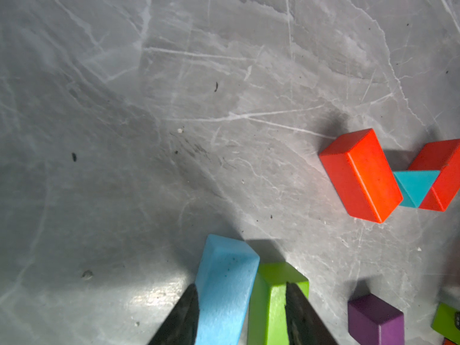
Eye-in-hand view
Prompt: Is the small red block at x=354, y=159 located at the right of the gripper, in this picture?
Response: Yes.

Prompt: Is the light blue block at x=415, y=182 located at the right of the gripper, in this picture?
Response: Yes.

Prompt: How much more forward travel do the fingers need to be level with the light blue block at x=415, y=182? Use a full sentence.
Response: Measured along the approach axis, the fingertips are short of the light blue block at x=415, y=182 by 7.6cm.

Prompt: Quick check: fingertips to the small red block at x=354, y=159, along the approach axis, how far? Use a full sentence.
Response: Measured along the approach axis, the fingertips are short of the small red block at x=354, y=159 by 6.5cm.

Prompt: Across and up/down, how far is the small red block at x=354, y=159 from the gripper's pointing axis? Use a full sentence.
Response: It's 7.2cm to the right and 3.8cm up in the gripper's frame.

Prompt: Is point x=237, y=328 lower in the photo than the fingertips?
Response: Yes.

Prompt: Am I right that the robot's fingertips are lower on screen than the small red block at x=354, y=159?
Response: Yes.

